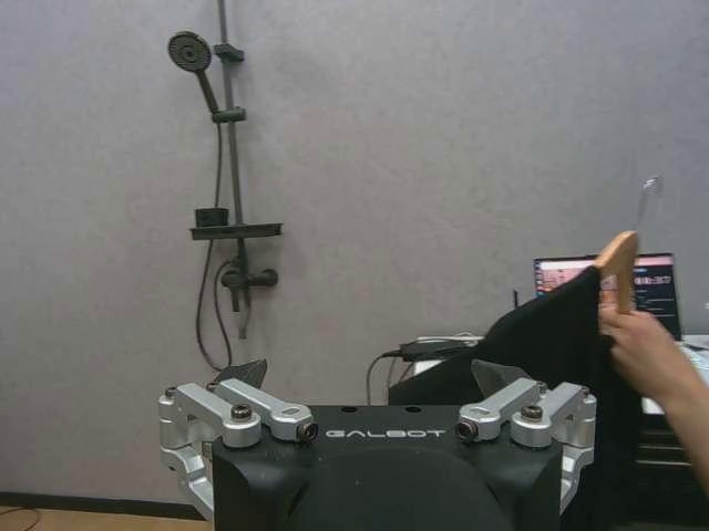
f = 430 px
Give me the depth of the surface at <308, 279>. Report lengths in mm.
Maybe 1463 mm.
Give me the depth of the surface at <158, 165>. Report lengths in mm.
Maybe 1499 mm.
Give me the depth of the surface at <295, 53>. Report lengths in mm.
Maybe 1363 mm.
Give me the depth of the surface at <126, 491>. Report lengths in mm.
Maybe 1728 mm.
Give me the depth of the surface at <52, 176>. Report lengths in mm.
Maybe 1582 mm.
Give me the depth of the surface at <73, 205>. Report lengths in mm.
Maybe 1582 mm.
